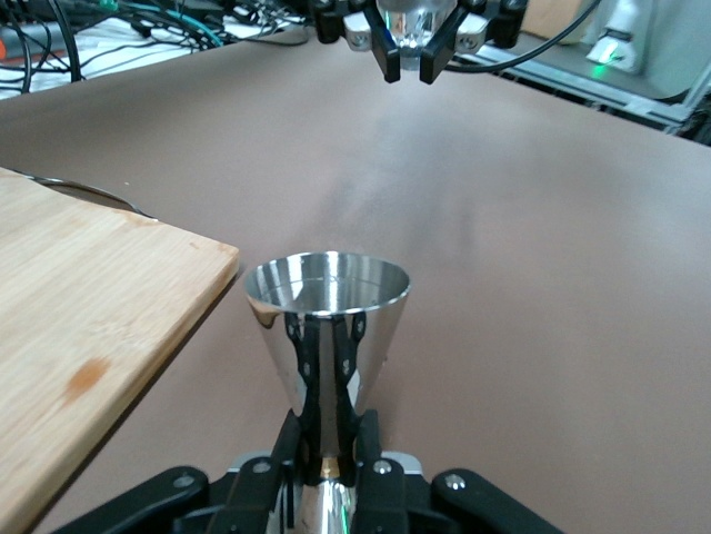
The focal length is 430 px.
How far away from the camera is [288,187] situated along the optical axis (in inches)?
15.74

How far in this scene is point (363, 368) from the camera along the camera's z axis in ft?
0.375

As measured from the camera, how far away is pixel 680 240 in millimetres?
530

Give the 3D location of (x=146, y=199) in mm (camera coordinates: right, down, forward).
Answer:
(-164, -56, 330)

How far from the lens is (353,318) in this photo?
103mm

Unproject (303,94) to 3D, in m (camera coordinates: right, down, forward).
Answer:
(-0.081, -0.259, 0.626)

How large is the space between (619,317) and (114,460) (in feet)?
1.219

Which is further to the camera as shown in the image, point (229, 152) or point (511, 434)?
point (229, 152)

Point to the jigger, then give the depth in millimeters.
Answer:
[324,334], 104 millimeters

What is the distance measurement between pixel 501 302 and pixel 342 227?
14.3 cm

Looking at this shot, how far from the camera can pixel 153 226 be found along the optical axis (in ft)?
0.913

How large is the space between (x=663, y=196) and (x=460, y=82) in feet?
1.615

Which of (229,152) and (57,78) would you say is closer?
(229,152)

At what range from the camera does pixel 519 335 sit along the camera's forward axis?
1.019 ft

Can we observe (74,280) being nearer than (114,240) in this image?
Yes

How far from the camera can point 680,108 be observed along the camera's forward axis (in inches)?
62.55

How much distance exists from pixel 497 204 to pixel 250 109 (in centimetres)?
31.7

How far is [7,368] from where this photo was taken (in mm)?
182
